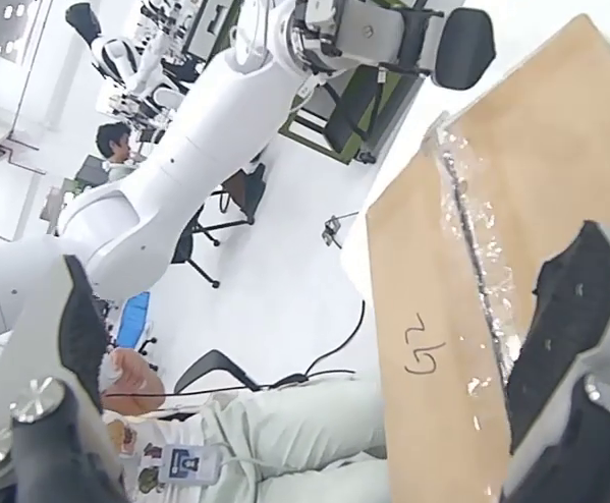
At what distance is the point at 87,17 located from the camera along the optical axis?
2997mm

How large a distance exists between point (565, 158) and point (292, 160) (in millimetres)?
2606

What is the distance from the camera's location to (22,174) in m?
5.992

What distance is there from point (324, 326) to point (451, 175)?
165.7 cm

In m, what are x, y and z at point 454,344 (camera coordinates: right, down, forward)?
(0.093, 0.061, 0.309)

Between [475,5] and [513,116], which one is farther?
[475,5]

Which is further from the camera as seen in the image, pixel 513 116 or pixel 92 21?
pixel 92 21

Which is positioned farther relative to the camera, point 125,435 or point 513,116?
point 125,435

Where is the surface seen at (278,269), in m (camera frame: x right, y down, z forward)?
(-0.161, 0.096, 2.519)

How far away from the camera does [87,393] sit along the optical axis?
0.088 m

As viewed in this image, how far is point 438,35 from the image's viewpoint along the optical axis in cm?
35.7

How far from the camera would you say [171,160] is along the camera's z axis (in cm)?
54.2

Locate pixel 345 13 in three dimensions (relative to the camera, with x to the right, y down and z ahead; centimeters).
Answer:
(2.7, -17.7, 35.1)

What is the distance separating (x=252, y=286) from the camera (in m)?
2.769

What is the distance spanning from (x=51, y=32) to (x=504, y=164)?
273.80 inches

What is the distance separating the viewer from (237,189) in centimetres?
304.6

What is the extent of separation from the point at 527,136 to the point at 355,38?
152 millimetres

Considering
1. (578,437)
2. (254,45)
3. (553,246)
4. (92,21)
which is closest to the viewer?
(578,437)

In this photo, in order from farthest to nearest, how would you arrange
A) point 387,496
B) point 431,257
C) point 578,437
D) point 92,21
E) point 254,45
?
1. point 92,21
2. point 387,496
3. point 254,45
4. point 431,257
5. point 578,437

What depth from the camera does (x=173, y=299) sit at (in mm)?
4006

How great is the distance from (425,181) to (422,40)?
110 mm

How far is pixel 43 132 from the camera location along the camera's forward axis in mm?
6122

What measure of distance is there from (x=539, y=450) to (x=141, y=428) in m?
1.020
